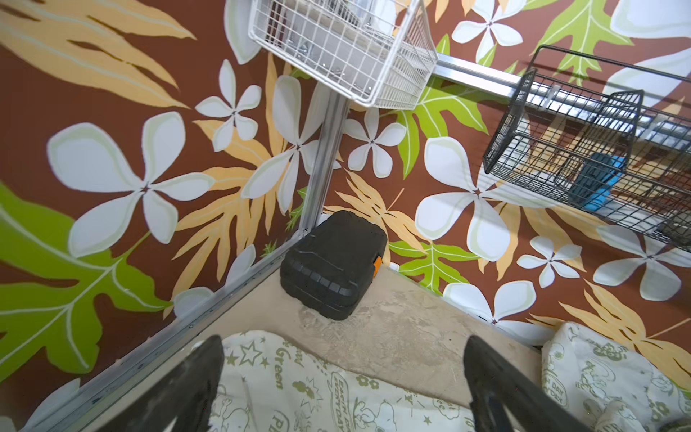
Input: depth of the surface at 105,130
Reply in plain English.
Output: The surface at 105,130 sits about 19.5 cm away.
Input: depth of the surface at 145,211
Reply in plain English.
Output: The surface at 145,211 sits about 25.1 cm away.
Input: depth of the surface at 341,158
Reply in plain English.
Output: The surface at 341,158 sits about 56.4 cm away.
Input: depth of the surface at 293,321
Reply in plain English.
Output: The surface at 293,321 sits about 37.0 cm away.
Input: depth of the surface at 377,289
Reply in plain English.
Output: The surface at 377,289 sits about 48.6 cm away.
Input: depth of the surface at 569,253
Reply in plain English.
Output: The surface at 569,253 sits about 43.8 cm away.
